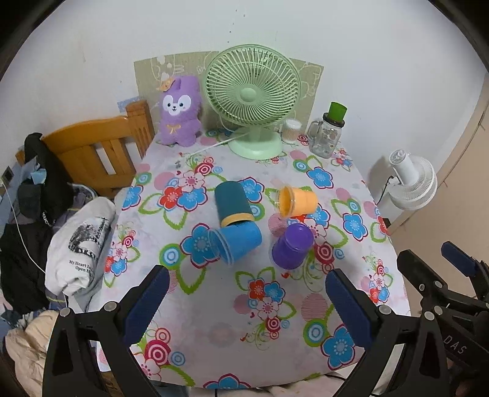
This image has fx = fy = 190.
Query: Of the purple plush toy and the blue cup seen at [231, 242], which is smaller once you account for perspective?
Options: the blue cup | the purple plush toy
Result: the blue cup
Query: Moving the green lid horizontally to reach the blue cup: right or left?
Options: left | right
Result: left
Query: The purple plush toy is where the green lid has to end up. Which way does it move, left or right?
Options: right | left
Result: left
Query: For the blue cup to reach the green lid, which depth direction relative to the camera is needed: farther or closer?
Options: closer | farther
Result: farther
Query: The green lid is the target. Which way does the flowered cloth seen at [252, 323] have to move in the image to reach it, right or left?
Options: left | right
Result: right
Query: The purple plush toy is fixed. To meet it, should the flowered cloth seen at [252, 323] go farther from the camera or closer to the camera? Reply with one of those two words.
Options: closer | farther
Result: farther
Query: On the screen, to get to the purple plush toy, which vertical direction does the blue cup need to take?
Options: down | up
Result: up
